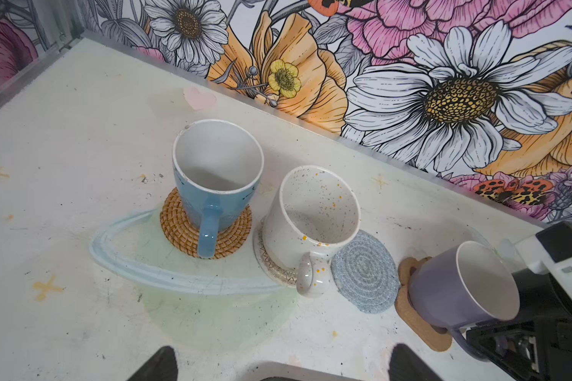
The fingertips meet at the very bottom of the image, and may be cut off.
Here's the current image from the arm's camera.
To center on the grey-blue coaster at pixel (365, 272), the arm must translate right.
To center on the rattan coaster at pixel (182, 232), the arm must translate left.
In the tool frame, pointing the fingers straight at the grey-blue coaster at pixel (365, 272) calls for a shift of 11.4 cm to the right and 13.6 cm down.
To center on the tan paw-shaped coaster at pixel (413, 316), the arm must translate right.
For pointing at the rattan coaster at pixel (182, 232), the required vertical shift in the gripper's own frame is down.
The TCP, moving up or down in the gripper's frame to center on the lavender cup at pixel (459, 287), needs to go 10.6 cm down.
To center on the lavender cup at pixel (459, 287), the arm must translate right.
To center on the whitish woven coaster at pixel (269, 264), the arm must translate left.
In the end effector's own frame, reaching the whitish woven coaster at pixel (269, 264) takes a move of 1.6 cm to the left, 10.3 cm down and 19.4 cm forward.
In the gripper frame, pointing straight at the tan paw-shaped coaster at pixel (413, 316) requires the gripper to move down.
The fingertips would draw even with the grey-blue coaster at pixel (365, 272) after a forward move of 22.1 cm.
